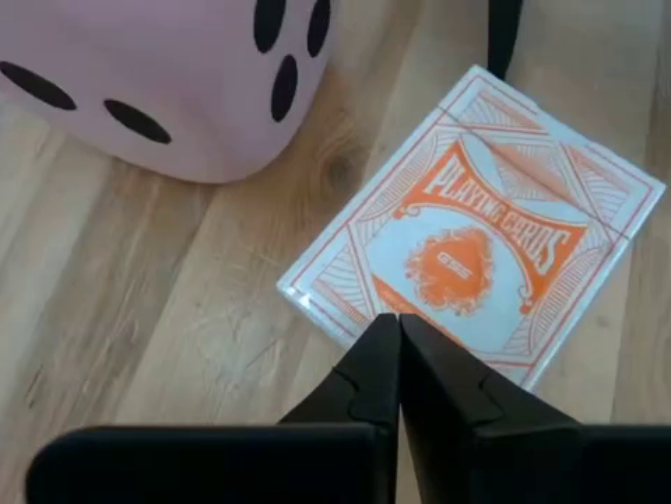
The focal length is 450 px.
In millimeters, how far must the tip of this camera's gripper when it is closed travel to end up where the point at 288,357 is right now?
38

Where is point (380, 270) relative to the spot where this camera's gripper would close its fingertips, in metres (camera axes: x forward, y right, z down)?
(0.024, -0.003, -0.015)

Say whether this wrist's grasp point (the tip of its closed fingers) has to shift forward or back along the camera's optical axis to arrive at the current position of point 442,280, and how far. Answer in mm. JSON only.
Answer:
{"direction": "forward", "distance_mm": 21}

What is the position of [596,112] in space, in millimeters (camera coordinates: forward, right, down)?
(153, 91, -49)

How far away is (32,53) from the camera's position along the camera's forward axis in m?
0.10

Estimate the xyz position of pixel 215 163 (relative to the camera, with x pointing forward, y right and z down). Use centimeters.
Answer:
(12.9, -3.3, -2.5)

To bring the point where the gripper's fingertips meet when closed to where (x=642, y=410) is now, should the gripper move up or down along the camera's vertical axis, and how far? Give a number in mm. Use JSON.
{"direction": "down", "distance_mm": 25}

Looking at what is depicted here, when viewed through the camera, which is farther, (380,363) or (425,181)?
(425,181)

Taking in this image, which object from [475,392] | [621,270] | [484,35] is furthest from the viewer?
[484,35]

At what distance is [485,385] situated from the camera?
0.07 m

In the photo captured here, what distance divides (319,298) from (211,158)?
4.9cm

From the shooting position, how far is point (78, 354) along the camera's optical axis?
13.3cm

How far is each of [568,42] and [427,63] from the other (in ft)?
0.18

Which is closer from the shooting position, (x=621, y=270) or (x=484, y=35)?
(x=621, y=270)

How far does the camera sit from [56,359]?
0.13 metres

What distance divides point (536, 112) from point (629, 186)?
0.04 meters

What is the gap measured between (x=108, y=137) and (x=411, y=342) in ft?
0.34

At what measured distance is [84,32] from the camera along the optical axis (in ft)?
0.29

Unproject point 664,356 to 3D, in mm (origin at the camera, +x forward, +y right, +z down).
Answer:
(126, 97, 31)

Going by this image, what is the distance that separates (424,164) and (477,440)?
0.10 m

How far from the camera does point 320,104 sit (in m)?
0.16

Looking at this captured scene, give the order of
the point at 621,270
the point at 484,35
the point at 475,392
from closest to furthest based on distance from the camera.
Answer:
1. the point at 475,392
2. the point at 621,270
3. the point at 484,35

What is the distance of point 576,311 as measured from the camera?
5.01 inches

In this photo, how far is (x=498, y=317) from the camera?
12.6 cm

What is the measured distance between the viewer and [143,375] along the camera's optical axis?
0.428 feet

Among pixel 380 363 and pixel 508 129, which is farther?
pixel 508 129

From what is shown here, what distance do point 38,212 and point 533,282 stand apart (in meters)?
0.15
